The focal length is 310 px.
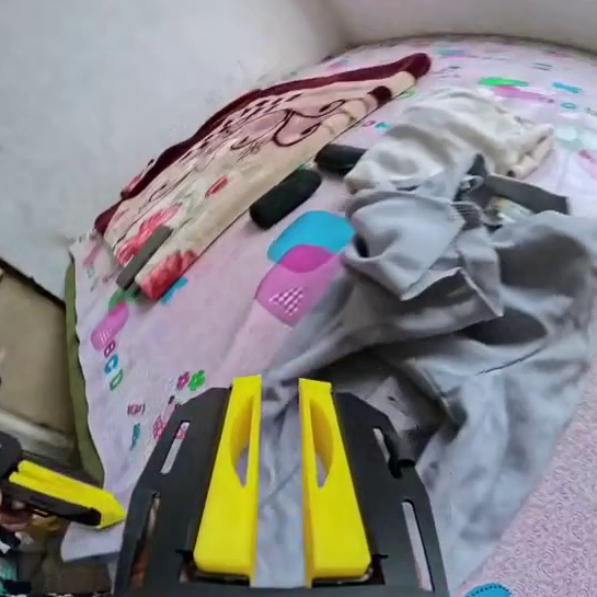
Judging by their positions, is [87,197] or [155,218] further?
[87,197]

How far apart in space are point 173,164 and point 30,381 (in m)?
1.645

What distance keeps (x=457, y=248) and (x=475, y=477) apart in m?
0.203

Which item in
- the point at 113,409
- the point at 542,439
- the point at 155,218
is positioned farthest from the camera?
the point at 155,218

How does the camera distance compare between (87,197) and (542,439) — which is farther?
(87,197)

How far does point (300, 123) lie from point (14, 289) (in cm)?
171.4

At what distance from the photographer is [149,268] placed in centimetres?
67.7

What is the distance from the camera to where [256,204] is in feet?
2.083

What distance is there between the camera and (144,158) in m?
1.564

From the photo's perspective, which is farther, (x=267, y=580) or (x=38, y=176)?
(x=38, y=176)

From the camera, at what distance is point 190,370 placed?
1.508 ft

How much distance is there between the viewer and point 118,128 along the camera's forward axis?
4.618ft

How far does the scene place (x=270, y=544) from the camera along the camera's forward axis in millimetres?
231

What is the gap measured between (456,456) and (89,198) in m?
1.902

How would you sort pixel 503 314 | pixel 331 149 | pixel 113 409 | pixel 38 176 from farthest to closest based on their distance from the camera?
pixel 38 176 > pixel 331 149 > pixel 113 409 > pixel 503 314

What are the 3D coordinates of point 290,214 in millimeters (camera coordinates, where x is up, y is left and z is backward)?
(171, 14, -623)

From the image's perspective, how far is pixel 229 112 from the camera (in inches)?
63.25

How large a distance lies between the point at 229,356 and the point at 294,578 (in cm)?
30.8

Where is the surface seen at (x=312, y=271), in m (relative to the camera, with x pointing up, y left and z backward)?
(0.043, -0.022, -0.484)

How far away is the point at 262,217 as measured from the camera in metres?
0.620

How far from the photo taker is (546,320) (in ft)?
0.767

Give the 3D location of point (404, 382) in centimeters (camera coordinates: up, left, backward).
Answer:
(-7.9, -10.6, -28.5)

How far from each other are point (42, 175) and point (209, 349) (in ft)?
5.221
